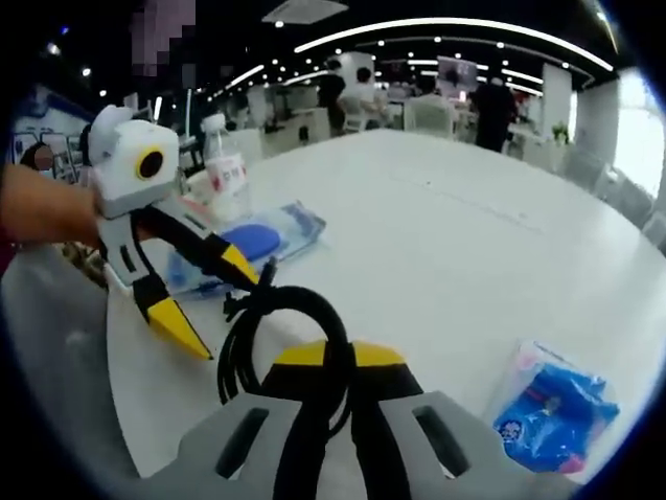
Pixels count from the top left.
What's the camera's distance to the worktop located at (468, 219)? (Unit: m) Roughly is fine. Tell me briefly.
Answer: Looking through the camera, the worktop located at (468, 219) is about 0.29 m away.
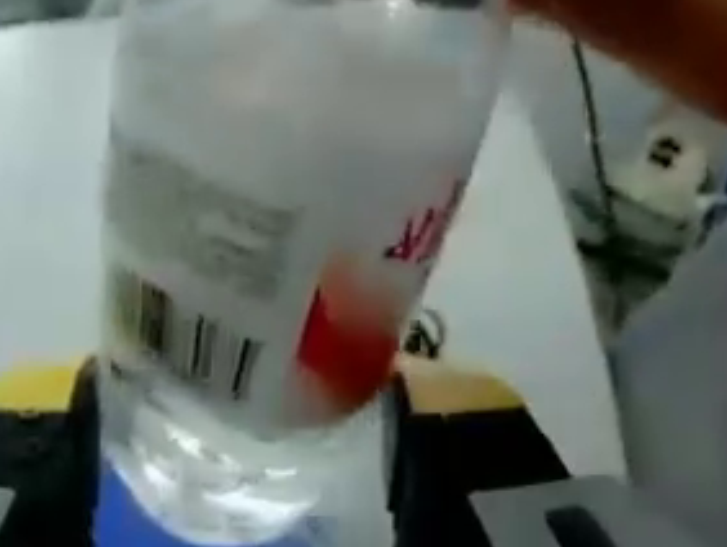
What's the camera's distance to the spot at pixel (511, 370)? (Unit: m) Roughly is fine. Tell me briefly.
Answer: Looking through the camera, the spot at pixel (511, 370) is about 0.45 m away.
